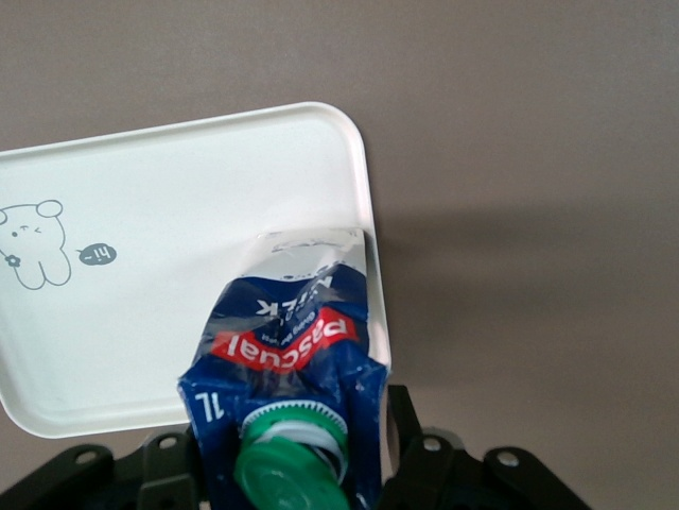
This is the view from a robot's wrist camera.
1. What distance is there between point 25,239 and the milk at 292,351? Roughly is fine. If it isn't there, say "unknown".
274 millimeters
